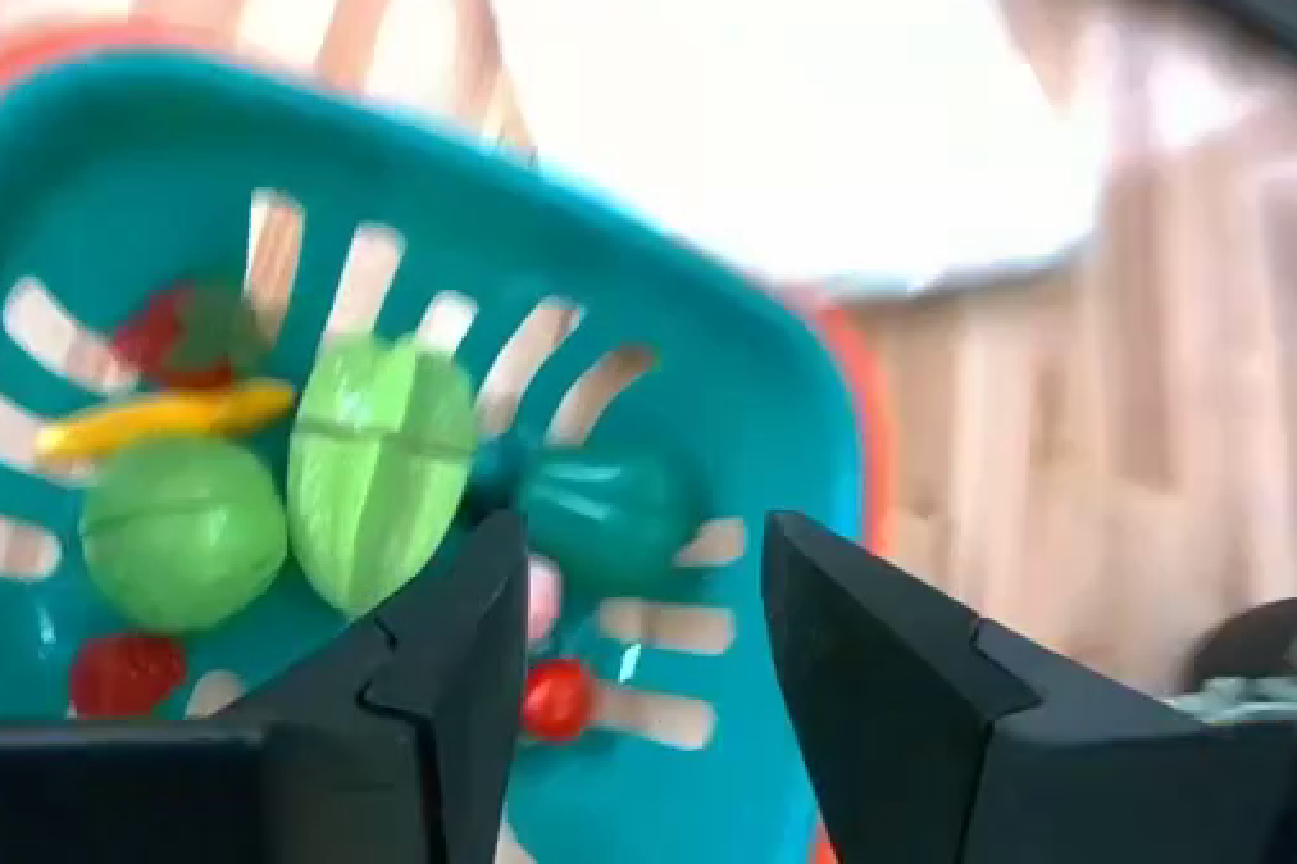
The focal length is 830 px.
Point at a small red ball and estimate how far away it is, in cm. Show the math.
Position in the image: (560, 696)
Edge pixels: (558, 660), (558, 742)
Apparent size = 742 − 660 = 82 px
True size ≈ 2.4 cm
Distance from the camera = focal length × true size / apparent size = 830 × 2.4 / 82 = 24.3 cm
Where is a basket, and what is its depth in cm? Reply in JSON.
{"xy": [121, 155], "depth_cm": 18.5}
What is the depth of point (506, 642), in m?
0.08
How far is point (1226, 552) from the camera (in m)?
0.39
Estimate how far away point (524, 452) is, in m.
0.27
